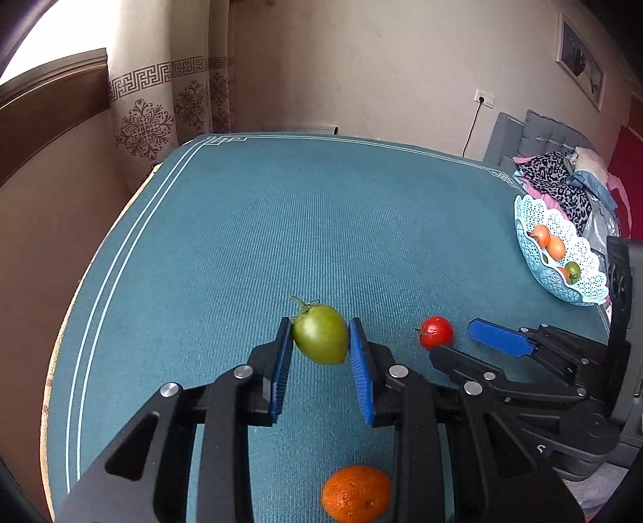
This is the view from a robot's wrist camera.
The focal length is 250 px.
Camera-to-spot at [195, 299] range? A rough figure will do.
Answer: Approx. 181 millimetres
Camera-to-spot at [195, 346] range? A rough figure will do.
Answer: Approx. 156 millimetres
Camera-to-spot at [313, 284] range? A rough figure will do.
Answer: Approx. 205 millimetres
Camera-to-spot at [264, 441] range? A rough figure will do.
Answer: Approx. 122 millimetres
